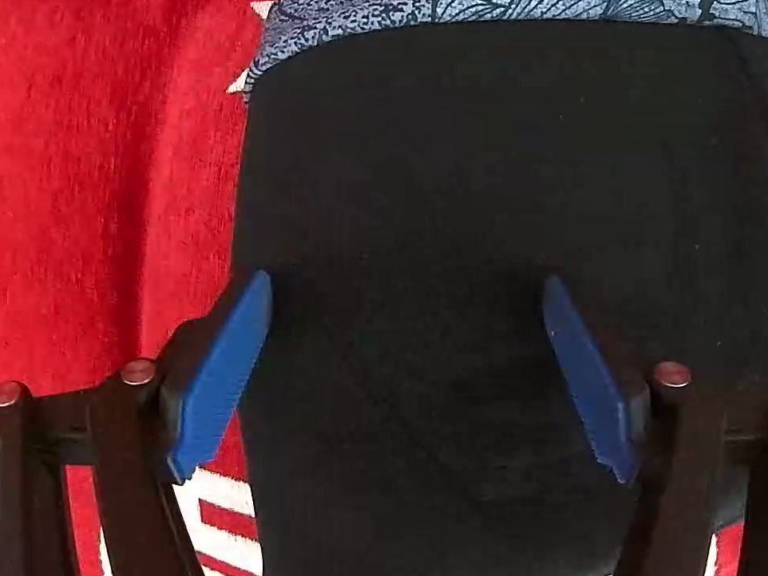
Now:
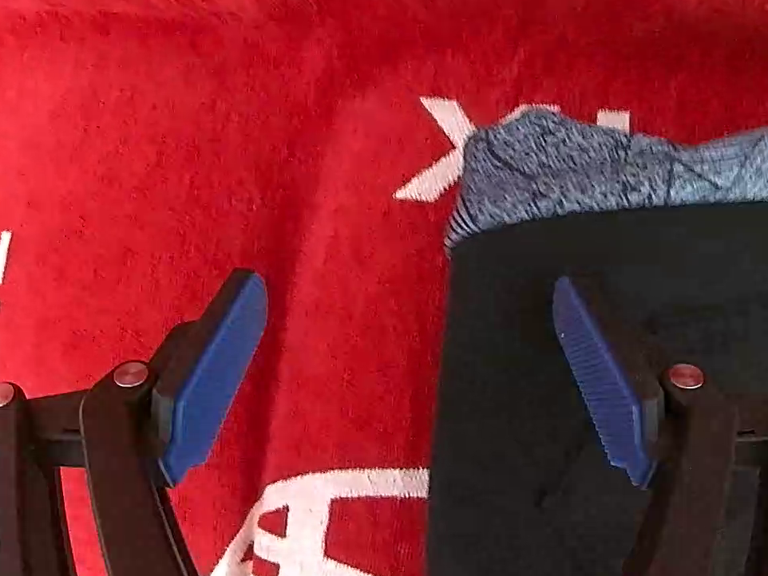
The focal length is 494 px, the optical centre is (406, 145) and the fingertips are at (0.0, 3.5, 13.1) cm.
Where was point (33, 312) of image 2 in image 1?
out of view
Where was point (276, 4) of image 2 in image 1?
out of view
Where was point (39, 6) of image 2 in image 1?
out of view
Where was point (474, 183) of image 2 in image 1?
[263, 39]
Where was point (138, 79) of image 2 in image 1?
[12, 28]
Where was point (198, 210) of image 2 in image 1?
[61, 134]
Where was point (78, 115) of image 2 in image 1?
out of view
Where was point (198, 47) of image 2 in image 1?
out of view
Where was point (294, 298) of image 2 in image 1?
[148, 205]
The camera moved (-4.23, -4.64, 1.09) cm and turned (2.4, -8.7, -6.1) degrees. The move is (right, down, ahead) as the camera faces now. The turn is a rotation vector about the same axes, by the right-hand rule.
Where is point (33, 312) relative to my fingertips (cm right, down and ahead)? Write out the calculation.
In image 1: out of view, so can't triangulate
Depth by eye ≈ 19.1 cm
Right of the camera ≈ -19.4 cm
Down from the camera ≈ 8.7 cm
From the fingertips = (right, down, depth) - fingertips = (-19.4, 8.7, 19.1) - (0.0, 3.5, 13.1) = (-19.4, 5.2, 6.0) cm
Would closing now pinch that exact spot? no
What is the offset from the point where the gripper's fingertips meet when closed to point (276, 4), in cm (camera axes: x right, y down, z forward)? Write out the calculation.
In image 1: out of view, so can't triangulate
Depth by eye ≈ 20.4 cm
Right of the camera ≈ -5.7 cm
Down from the camera ≈ -6.1 cm
From the fingertips = (right, down, depth) - fingertips = (-5.7, -6.1, 20.4) - (0.0, 3.5, 13.1) = (-5.7, -9.6, 7.3) cm
Would closing now pinch that exact spot? no
